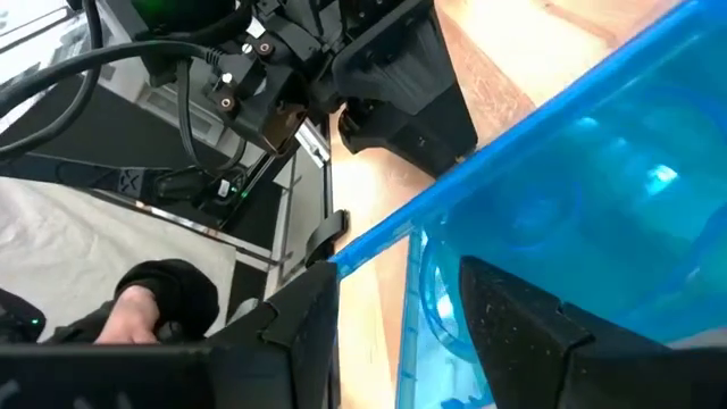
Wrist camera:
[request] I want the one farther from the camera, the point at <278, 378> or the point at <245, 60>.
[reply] The point at <245, 60>.
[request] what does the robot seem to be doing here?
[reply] handling blue plastic cases
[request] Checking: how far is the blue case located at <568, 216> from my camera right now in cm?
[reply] 15.6 cm.
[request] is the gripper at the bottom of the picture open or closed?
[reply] it's open, with a wide gap between the two black fingers.
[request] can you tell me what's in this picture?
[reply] a wrist camera view past two black gripper fingers shows see-through blue plastic over a wooden tabletop, with another black robot arm at the top and someone's hand in a dark sleeve at the lower left.
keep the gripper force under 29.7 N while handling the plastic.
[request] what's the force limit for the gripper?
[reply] 29.7 N
